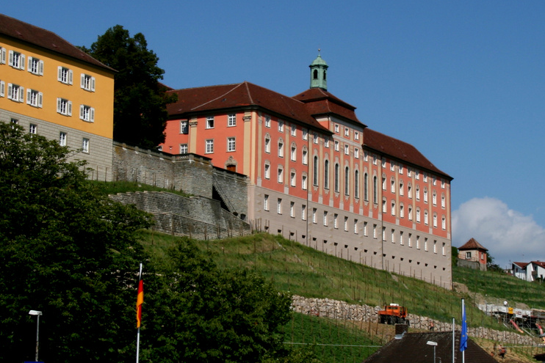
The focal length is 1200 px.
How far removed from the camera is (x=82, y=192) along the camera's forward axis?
4583 centimetres

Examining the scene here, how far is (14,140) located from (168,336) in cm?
1028

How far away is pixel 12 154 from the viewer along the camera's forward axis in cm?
4628

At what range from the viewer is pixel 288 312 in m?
55.4

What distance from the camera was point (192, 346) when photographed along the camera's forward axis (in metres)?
49.3

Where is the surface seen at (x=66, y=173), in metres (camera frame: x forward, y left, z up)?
(47.22, 8.14, 0.31)

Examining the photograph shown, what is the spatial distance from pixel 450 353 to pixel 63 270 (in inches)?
844

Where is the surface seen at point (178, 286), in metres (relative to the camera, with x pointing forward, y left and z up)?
(52.75, 4.17, -4.64)

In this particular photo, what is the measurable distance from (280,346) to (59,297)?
1422 cm

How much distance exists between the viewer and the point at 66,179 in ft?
152

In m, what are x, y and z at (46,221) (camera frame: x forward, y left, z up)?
(43.34, 8.20, -1.44)

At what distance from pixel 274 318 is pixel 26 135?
14722mm

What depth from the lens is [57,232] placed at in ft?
138

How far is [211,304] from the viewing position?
166 feet

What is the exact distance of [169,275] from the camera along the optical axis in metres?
52.6

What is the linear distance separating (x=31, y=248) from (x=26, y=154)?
237 inches

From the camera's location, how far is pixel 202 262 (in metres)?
53.4
